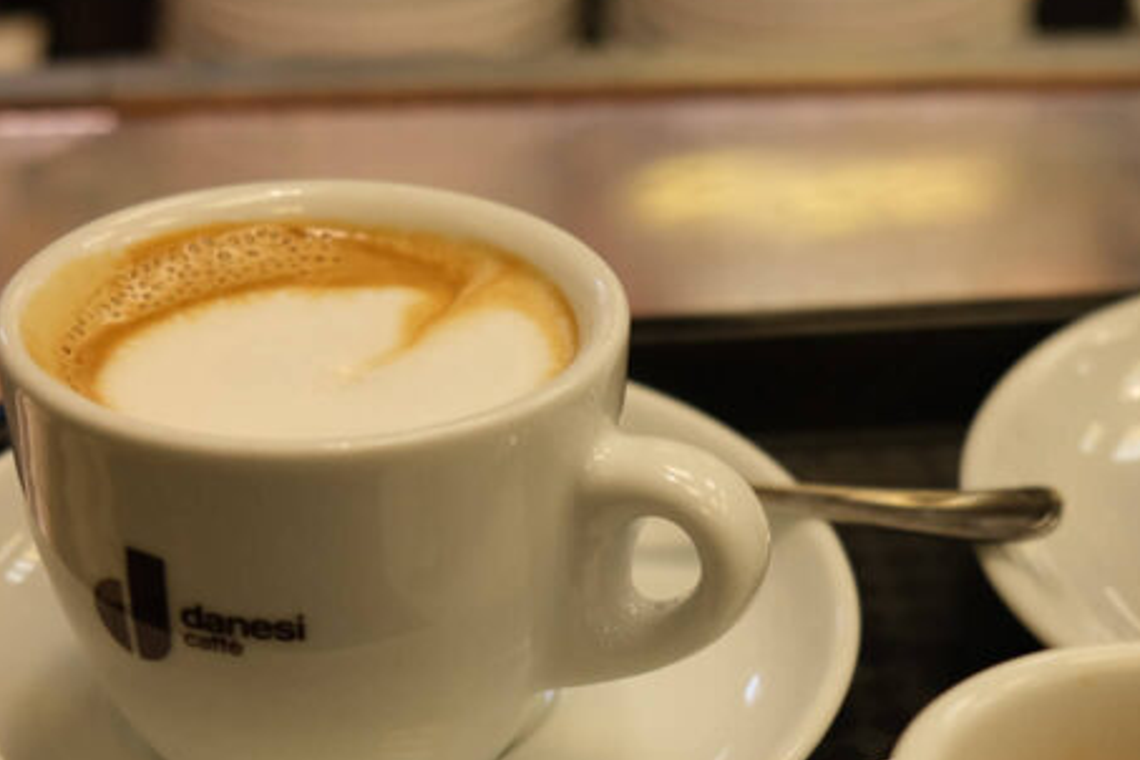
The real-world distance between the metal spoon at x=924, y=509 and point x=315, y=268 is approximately 11.1 cm.
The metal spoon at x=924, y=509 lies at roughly 58.8 cm from the camera.
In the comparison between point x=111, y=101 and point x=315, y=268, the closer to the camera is point x=315, y=268.
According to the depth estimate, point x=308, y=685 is 51.1 cm from the camera.
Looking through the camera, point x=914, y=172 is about 76.9 cm away.
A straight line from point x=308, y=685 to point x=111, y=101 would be 30.6 cm long.
